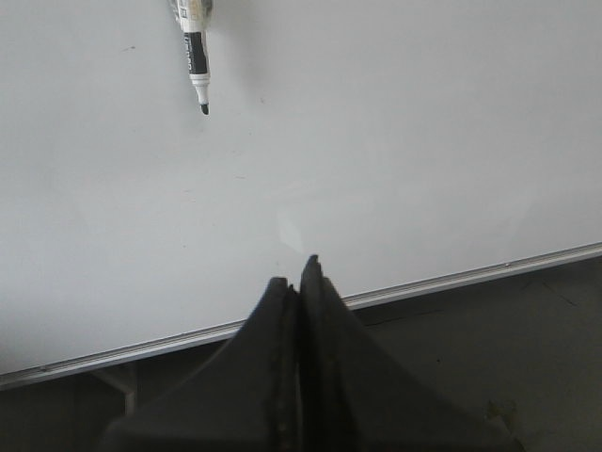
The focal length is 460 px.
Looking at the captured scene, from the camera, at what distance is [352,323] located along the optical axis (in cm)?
9.3

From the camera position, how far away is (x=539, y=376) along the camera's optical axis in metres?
1.11

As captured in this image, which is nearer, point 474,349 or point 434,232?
point 434,232

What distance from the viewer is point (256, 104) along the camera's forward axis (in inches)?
14.79

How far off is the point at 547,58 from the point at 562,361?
981 mm

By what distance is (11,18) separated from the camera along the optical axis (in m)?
0.32

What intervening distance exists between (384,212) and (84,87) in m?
0.28

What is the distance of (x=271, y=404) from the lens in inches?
2.52

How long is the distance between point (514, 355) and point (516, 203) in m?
0.82

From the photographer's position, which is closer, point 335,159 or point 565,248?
point 335,159

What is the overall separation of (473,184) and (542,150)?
7.0 cm

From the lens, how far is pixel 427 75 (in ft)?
1.28

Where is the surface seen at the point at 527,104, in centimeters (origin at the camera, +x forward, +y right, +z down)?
(41.5, 20.1, -8.9)

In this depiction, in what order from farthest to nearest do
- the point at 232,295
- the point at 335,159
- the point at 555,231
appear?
the point at 555,231
the point at 232,295
the point at 335,159

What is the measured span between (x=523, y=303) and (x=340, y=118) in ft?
3.38

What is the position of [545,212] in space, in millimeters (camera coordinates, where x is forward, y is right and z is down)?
(474, 248, 7)

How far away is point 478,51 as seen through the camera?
15.25 inches

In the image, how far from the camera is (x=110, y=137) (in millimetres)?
367

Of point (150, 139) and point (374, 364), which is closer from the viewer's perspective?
point (374, 364)

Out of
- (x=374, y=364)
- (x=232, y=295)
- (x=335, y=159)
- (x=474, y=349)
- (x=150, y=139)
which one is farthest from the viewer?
(x=474, y=349)

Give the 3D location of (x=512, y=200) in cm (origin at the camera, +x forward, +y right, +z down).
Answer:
(46.0, 20.9, -0.5)

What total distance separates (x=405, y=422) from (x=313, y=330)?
1.39 inches

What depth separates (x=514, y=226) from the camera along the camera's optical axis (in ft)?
1.56
